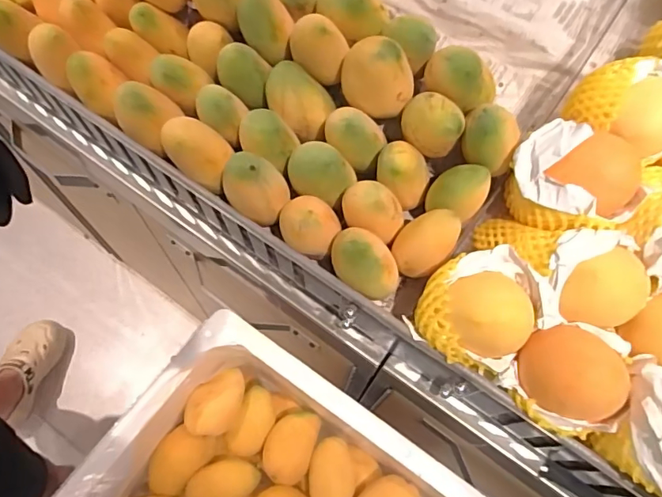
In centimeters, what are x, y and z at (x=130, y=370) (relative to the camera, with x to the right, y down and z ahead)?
(-52.4, 31.9, 129.0)

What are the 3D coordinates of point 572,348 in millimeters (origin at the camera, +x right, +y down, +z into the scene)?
(188, 78, 380)

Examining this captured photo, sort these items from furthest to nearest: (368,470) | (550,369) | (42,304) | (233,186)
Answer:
(42,304) → (368,470) → (233,186) → (550,369)

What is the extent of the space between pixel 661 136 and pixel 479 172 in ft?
0.489

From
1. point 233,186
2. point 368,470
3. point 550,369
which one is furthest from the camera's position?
point 368,470

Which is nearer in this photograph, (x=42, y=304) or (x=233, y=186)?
(x=233, y=186)

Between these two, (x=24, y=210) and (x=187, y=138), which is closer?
(x=187, y=138)

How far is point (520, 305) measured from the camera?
38.7cm

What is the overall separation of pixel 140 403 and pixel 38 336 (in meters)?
0.809

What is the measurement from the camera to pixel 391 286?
1.460ft

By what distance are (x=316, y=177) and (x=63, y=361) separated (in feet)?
3.692

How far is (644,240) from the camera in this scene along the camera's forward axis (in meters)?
0.404

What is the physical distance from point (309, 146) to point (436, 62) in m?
0.141

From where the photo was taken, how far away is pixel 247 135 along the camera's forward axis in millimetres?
455

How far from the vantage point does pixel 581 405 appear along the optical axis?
1.232 feet

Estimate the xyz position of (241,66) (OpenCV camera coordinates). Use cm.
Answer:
(-8.9, -18.1, 49.3)

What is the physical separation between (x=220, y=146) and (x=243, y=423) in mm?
369

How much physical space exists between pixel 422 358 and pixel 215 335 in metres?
0.258

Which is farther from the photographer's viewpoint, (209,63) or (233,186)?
(209,63)

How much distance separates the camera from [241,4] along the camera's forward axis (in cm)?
47.9

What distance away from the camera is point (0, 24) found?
51.7cm

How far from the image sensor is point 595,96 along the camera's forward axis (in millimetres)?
412

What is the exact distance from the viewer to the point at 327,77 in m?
0.491
